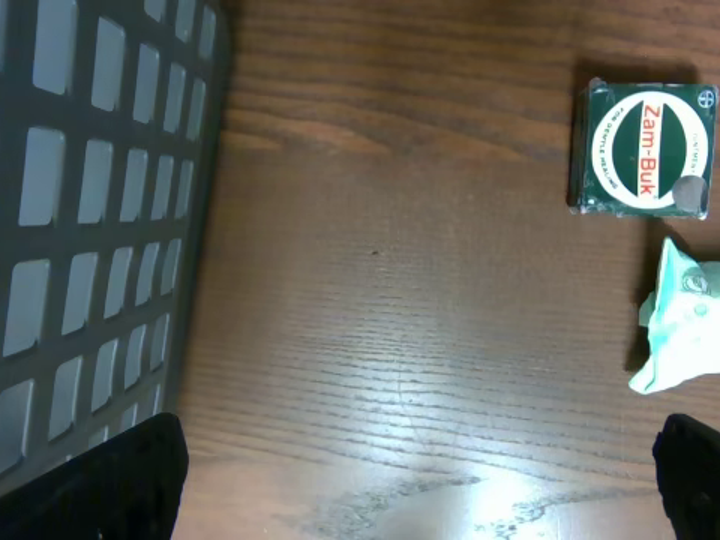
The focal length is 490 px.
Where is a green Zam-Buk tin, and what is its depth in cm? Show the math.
Location: (644, 137)
Edges: (573, 144), (713, 153)
Span in the image = sqrt((713 - 573)^2 + (153 - 144)^2) = 140 px
Actual span ≈ 6.5 cm
Distance = focal length * actual span / span in the image = 490 * 6.5 / 140 = 22.8 cm
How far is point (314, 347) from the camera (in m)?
0.279
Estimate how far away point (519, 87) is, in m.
0.257
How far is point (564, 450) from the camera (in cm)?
27.7
